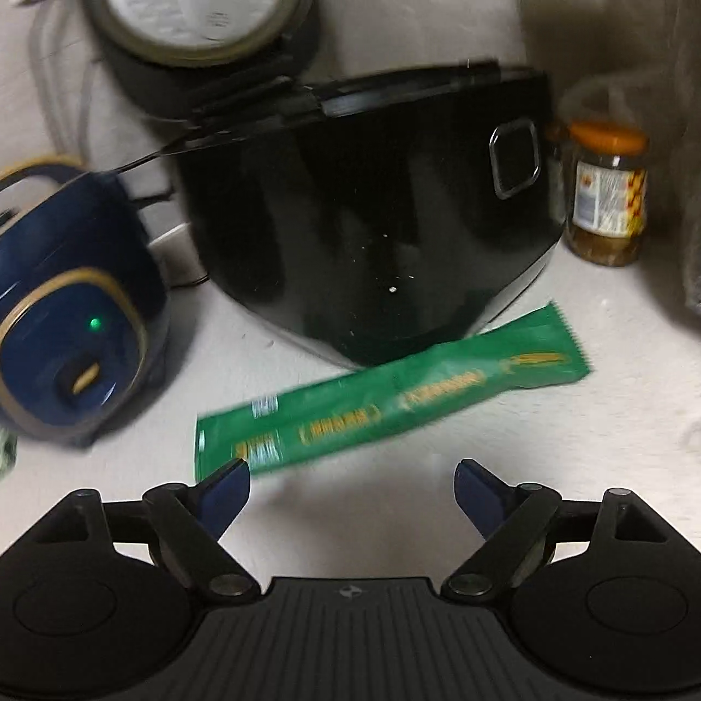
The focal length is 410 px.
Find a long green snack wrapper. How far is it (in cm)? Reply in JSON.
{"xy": [319, 419], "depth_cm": 22.2}
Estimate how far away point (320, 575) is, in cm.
18.0
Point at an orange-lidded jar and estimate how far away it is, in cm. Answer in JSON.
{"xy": [610, 175], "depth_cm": 23.4}
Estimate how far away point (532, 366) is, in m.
0.21
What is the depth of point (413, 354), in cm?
22.8
